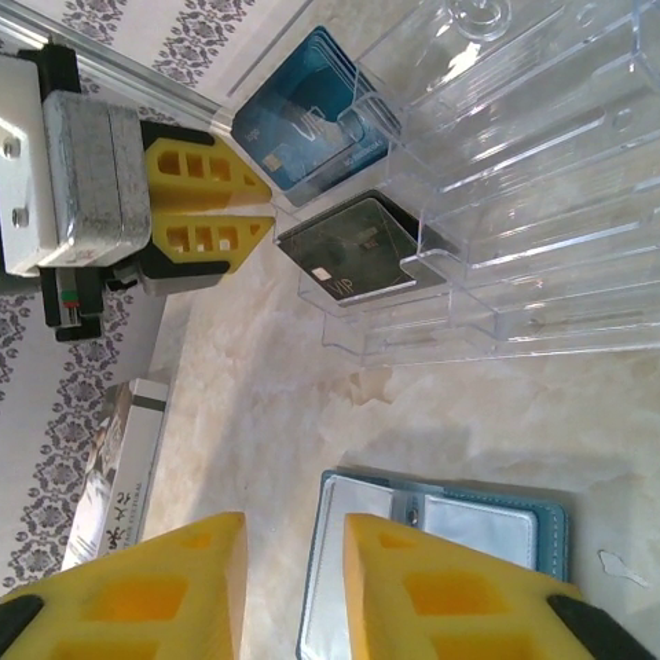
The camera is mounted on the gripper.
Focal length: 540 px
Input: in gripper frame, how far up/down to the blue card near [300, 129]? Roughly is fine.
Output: up: 0.05m
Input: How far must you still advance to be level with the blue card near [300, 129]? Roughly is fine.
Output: 0.20m
